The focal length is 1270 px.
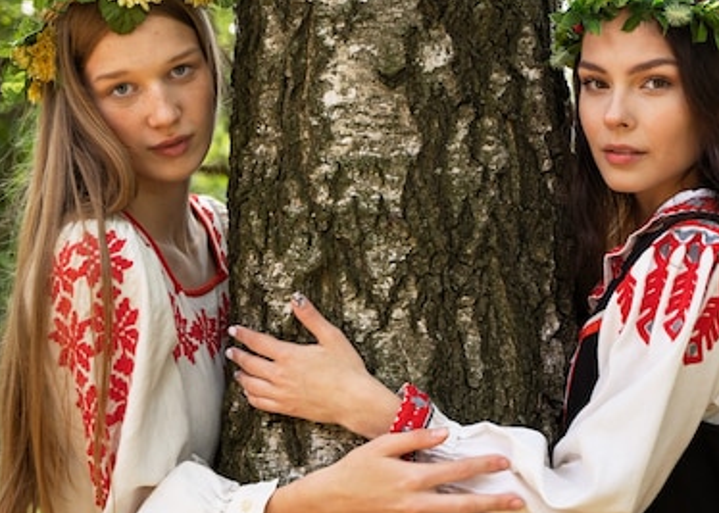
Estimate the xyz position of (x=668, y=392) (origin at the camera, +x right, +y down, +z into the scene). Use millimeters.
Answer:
(454, 201, 1857)

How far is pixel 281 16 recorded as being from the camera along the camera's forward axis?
220cm

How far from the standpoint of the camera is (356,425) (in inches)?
80.7

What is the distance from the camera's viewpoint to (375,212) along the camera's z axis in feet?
6.91

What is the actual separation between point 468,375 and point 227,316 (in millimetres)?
529

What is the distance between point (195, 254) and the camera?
8.43 feet

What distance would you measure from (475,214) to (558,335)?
26 cm

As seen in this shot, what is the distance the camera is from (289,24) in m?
2.19

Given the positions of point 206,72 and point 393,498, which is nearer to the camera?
point 393,498

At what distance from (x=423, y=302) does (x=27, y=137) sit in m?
1.21

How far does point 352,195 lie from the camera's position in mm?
2115

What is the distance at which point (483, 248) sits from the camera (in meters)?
2.12

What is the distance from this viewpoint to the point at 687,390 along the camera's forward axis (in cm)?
189

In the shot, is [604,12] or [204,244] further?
[204,244]

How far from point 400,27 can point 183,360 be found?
0.70m

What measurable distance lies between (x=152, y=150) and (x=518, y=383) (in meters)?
0.81

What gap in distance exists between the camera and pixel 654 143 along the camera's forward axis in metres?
2.14

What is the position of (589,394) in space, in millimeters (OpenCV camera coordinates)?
(373, 225, 2054)

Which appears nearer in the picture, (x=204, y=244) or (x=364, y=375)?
(x=364, y=375)

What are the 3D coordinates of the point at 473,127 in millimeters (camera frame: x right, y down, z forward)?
(194, -219, 2144)

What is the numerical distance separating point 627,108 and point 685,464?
0.60 meters
